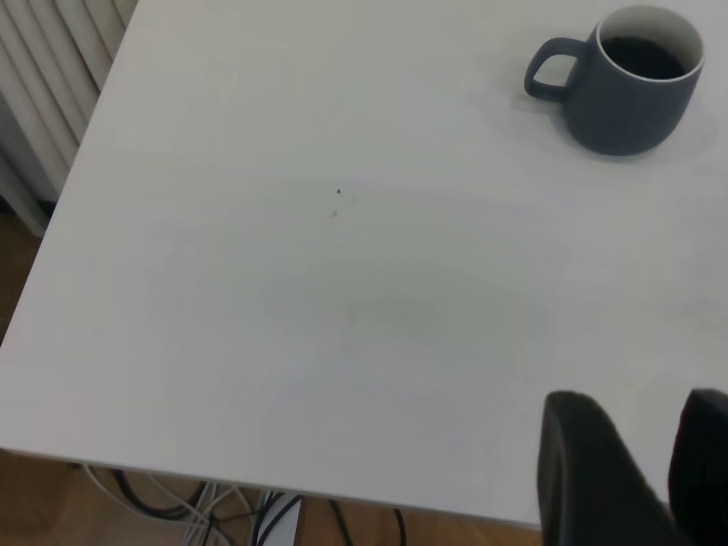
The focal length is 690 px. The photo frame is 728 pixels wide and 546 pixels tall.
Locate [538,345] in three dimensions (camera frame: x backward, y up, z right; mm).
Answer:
(-504, -46, 120)

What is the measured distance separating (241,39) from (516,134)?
26.5cm

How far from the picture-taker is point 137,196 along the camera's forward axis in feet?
1.850

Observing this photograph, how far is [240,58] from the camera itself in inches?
24.79

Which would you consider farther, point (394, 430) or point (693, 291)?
point (693, 291)

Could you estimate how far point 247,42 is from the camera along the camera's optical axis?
638 millimetres

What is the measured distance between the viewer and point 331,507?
1409 millimetres

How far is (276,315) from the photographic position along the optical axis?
516 mm

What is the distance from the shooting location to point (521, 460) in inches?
18.40

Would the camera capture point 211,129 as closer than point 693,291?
No

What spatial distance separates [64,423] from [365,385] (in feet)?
0.681

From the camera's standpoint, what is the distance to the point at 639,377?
0.492 metres

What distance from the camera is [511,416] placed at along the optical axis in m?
0.480

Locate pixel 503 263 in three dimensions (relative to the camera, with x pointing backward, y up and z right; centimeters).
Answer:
(-53.4, 1.4, 10.1)

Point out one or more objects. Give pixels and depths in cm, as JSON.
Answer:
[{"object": "grey cup", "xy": [631, 81], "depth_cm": 50.5}, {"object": "table", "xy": [286, 341], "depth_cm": 50.7}]

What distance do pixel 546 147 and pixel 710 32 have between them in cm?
20.7

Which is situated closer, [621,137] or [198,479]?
[198,479]

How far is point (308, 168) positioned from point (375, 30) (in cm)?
16.4
